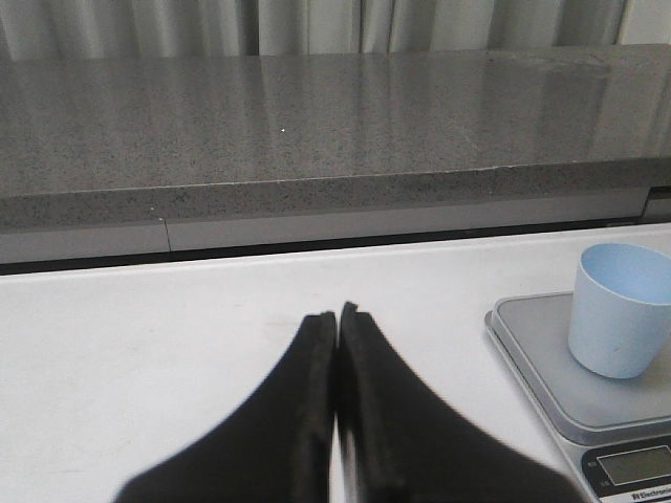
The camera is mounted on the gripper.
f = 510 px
From the camera, the point at (240, 284) is more distant than the point at (368, 354) by 45.2 centimetres.
The point at (388, 135) and the point at (240, 284) are 27.6 centimetres apart.
The camera is separated from the point at (388, 135) by 67.1 centimetres.
The estimated depth of the point at (138, 391) from the camera is 42.5 centimetres.
The z-distance from the camera to the point at (88, 392) is 42.5 centimetres.
The point at (397, 212) appears at a camera distance of 60.3 centimetres.
Measured point to point, the point at (368, 354) and the point at (176, 417) are 35.4 centimetres apart.
